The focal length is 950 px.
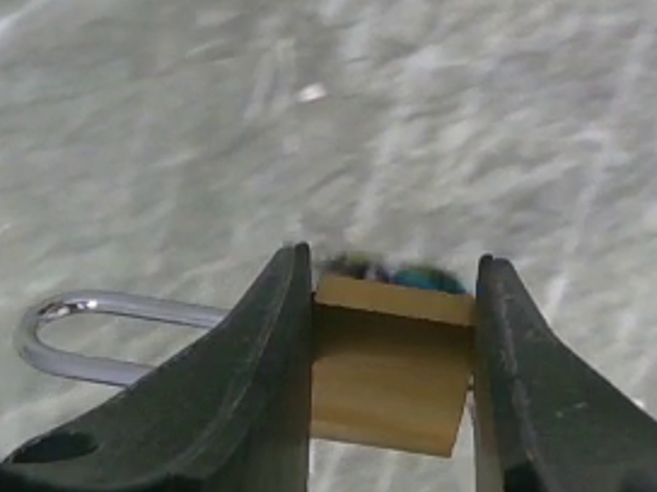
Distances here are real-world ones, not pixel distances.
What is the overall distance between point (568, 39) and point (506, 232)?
8.1cm

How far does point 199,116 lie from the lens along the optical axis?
30.4cm

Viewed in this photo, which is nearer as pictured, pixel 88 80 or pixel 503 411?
pixel 503 411

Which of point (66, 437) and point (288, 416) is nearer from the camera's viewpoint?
point (66, 437)

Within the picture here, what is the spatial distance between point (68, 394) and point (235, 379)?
0.239m

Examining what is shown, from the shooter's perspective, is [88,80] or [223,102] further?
[223,102]

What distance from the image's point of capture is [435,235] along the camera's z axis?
1.192ft

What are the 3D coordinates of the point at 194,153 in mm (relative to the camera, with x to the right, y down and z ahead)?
(-42, -30, 308)

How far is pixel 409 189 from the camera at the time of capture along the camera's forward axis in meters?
0.350

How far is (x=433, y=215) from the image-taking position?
35.9cm

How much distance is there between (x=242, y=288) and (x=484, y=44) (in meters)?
0.124

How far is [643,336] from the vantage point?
0.440 meters

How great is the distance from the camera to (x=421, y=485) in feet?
1.337

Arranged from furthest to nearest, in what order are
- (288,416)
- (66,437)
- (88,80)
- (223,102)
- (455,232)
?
(455,232), (223,102), (88,80), (288,416), (66,437)

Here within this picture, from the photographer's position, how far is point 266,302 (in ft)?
0.392

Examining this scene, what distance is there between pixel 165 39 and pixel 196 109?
0.025 meters

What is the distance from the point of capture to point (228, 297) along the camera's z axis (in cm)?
33.3

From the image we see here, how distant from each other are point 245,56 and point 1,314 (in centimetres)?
10.8

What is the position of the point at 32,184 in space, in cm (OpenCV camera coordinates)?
(-8.6, -1.9, 28.9)

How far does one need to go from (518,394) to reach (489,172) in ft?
0.923

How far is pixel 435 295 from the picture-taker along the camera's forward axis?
0.146 m

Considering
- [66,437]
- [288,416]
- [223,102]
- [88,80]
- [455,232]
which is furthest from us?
[455,232]

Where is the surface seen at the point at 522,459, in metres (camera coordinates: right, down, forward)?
(0.015, 0.017, 0.074)
